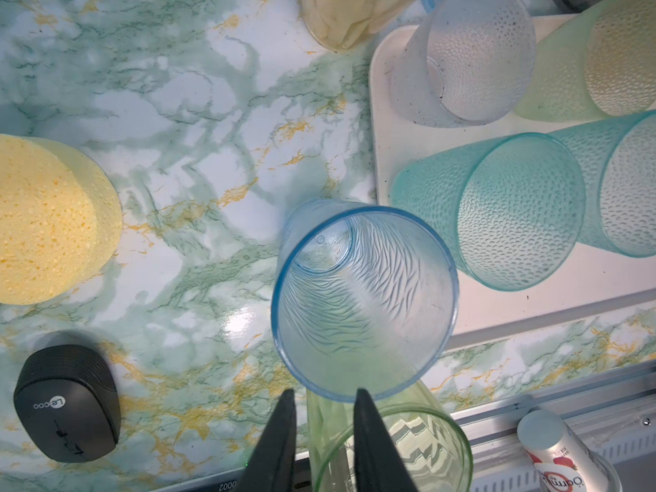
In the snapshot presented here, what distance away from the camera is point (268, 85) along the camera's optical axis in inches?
8.92

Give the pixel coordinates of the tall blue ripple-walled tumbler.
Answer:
(364, 306)

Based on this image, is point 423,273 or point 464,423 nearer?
point 423,273

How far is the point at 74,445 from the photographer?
0.234 m

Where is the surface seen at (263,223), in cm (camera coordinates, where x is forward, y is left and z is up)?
(24.9, 5.4, 1.9)

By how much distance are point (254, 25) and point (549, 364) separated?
431mm

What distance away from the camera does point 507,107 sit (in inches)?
7.16

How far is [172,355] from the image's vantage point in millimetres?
258

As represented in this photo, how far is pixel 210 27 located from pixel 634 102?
0.976 ft

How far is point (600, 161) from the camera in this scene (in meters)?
0.164

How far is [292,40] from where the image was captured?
0.223 m

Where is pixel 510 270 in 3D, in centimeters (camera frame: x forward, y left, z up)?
(16.4, -9.9, -1.2)

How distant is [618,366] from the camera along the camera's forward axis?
364 mm

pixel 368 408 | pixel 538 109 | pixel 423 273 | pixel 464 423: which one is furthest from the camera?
pixel 464 423

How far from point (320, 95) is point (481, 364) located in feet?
0.985

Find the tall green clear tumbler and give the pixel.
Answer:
(431, 457)

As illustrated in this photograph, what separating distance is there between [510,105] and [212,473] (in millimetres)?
377

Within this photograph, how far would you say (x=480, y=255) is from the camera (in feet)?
0.520

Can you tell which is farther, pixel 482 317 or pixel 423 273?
pixel 482 317
